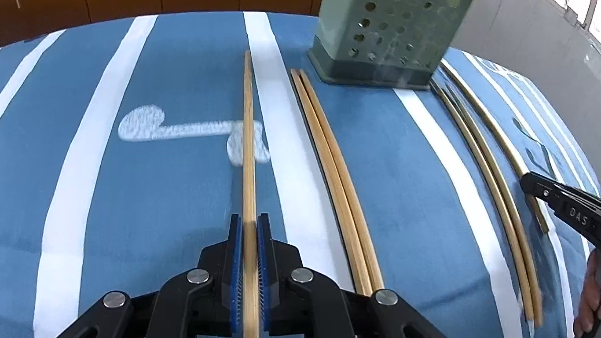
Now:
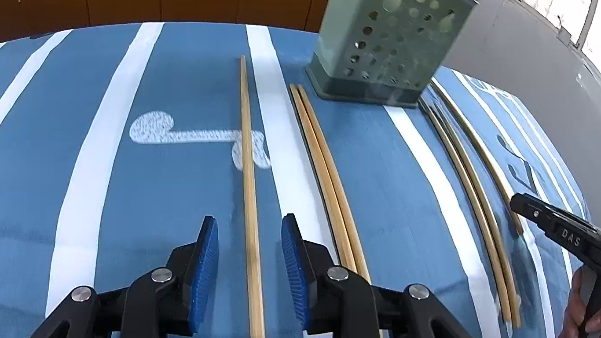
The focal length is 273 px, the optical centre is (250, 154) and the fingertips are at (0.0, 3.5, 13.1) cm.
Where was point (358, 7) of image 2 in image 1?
out of view
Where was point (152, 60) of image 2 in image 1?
[144, 53]
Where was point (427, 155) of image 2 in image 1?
[442, 140]
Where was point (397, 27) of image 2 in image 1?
[402, 2]
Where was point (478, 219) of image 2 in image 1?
[499, 210]
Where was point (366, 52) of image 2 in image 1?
[371, 30]
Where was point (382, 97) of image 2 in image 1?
[391, 80]
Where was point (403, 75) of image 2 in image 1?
[412, 54]
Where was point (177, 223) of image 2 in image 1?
[167, 223]
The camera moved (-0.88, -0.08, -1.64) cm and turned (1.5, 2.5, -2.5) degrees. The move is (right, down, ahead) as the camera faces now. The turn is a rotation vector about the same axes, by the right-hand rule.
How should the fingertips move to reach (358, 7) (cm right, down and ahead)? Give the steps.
Same point in image 1: out of view, so can't triangulate
Estimated depth ≈ 16.7 cm
Right of the camera ≈ 7.9 cm
Down from the camera ≈ -10.8 cm
From the fingertips = (right, down, depth) - fingertips = (7.9, -10.8, 16.7) - (0.0, 3.5, 13.1) = (7.9, -14.3, 3.6) cm
Between the fingers? no
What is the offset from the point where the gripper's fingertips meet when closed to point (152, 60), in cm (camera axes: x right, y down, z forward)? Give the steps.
Same point in image 1: (144, 53)
Lens distortion: too large to triangulate
Estimated depth ≈ 23.8 cm
Right of the camera ≈ -9.4 cm
Down from the camera ≈ -9.0 cm
From the fingertips = (right, down, depth) - fingertips = (-9.4, -9.0, 23.8) - (0.0, 3.5, 13.1) = (-9.4, -12.5, 10.7) cm
Between the fingers? no
